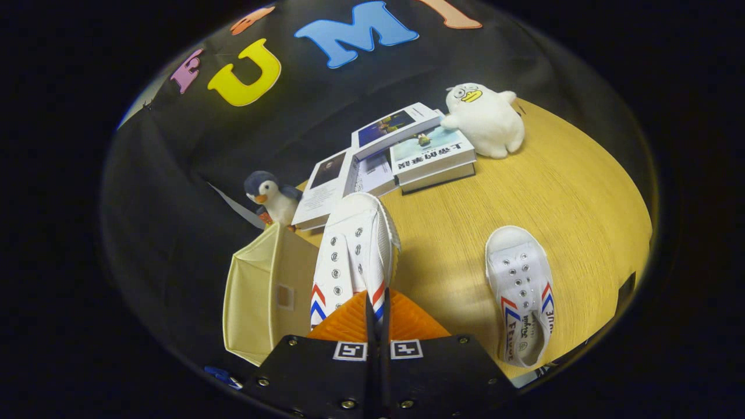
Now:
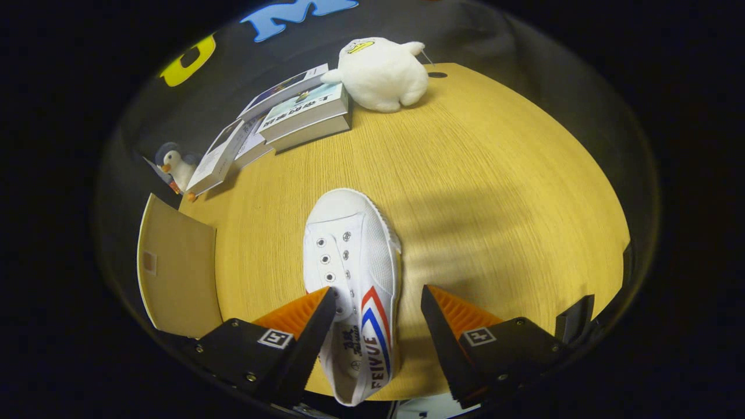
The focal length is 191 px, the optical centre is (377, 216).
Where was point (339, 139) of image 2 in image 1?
[468, 183]
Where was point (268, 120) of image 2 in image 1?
[400, 162]
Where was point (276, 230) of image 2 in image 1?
[434, 264]
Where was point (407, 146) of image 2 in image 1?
[528, 190]
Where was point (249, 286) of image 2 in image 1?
hidden
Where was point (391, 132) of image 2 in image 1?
[512, 177]
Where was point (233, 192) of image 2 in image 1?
hidden
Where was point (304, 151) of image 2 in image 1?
[438, 192]
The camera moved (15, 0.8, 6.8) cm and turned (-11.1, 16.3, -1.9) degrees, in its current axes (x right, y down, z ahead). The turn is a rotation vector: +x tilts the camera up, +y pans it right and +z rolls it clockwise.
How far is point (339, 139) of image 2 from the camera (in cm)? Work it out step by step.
Same point in image 1: (468, 183)
Lens distortion: too large to triangulate
Estimated depth ≈ 29.1 cm
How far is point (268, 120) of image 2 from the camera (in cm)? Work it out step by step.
Same point in image 1: (400, 162)
Lens distortion: too large to triangulate
Estimated depth ≈ 27.5 cm
